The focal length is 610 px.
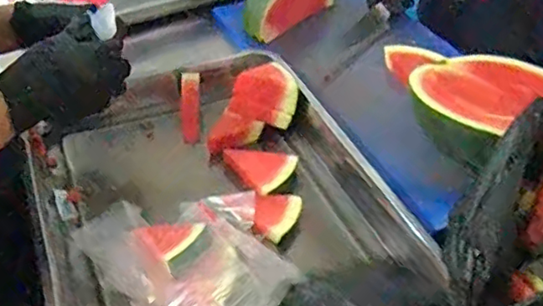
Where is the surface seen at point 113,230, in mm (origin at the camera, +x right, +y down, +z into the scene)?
(-177, 86, 681)

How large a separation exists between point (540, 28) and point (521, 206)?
2.080 feet

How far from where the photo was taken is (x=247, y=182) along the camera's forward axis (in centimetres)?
74.9

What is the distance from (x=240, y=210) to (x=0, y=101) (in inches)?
11.33

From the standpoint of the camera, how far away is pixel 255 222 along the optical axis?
710mm

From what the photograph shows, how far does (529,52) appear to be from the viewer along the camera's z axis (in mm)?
1139

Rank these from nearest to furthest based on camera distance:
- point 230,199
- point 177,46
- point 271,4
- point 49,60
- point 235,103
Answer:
point 49,60 < point 230,199 < point 235,103 < point 271,4 < point 177,46

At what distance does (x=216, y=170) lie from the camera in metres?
0.86

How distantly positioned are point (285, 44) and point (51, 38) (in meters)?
0.45

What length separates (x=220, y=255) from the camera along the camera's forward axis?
0.61m

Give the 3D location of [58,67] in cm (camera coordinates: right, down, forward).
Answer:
(-22.8, -9.1, 64.2)

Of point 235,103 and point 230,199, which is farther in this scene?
point 235,103

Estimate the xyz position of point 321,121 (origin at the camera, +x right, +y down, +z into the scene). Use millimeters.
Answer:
(69, -43, 851)

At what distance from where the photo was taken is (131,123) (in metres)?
0.90

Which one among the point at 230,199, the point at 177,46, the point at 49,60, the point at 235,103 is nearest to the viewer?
the point at 49,60

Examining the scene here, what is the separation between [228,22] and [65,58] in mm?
499

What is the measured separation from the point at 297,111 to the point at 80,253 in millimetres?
346

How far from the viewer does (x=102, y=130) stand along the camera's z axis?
882 millimetres

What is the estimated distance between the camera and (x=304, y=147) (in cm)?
84.7

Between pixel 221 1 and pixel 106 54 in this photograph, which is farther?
pixel 221 1

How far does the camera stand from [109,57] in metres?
0.68

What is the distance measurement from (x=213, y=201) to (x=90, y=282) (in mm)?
167

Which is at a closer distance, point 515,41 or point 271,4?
point 271,4
